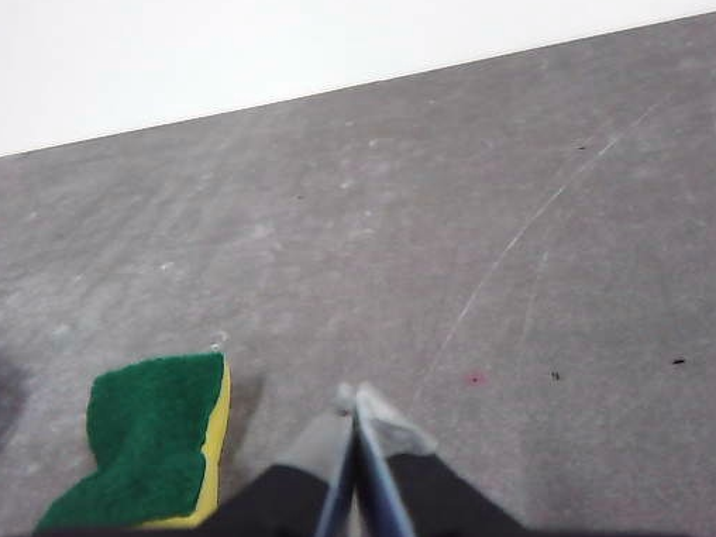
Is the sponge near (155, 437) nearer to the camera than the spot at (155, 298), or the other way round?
sponge near (155, 437)
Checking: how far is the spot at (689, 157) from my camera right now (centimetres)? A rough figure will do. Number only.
44
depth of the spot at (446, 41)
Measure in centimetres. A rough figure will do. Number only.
73
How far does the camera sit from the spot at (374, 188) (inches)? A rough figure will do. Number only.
20
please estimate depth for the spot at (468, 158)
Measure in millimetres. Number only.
520
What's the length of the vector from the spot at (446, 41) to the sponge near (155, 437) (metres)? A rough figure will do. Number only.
0.60
